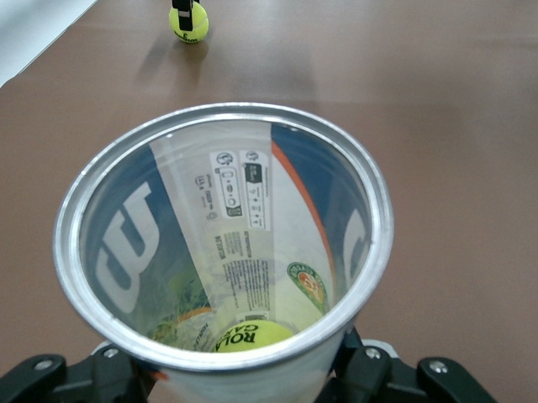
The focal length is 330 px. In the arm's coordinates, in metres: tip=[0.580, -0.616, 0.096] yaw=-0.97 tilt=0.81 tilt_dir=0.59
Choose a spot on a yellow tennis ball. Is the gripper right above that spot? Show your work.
Yellow tennis ball: pixel (249, 335)
Going straight down, the gripper lands at: (254, 350)
Gap right in the image: about -0.003 m
Gap up in the image: about 0.009 m
Image right, in the arm's axes = (cos(yaw), sin(yaw)) = (cos(-0.97), sin(-0.97)) = (0.565, -0.825)
Image up, in the arm's axes = (-sin(yaw), cos(yaw)) = (0.825, 0.565)
Move = gap right * image right + gap up * image up = -0.003 * (0.565, -0.825) + 0.009 * (0.825, 0.565) = (0.006, 0.008) m
Goal = tip + move = (0.580, -0.616) + (0.006, 0.008) = (0.586, -0.608) m
Length of the move = sqrt(0.006^2 + 0.008^2) = 0.010 m
Lined up (within 0.02 m)? 0.010 < 0.02, so yes
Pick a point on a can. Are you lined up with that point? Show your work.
Can: pixel (224, 214)
Going straight down, the gripper lands at: (254, 350)
Gap right in the image: about -0.011 m
Gap up in the image: about 0.038 m
Image right, in the arm's axes = (cos(yaw), sin(yaw)) = (cos(-0.97), sin(-0.97)) = (0.565, -0.825)
Image up, in the arm's axes = (-sin(yaw), cos(yaw)) = (0.825, 0.565)
Move = gap right * image right + gap up * image up = -0.011 * (0.565, -0.825) + 0.038 * (0.825, 0.565) = (0.025, 0.031) m
Goal = tip + move = (0.580, -0.616) + (0.025, 0.031) = (0.605, -0.585) m
Length of the move = sqrt(0.025^2 + 0.031^2) = 0.040 m
Lined up (within 0.02 m)? 0.040 >= 0.02, so no
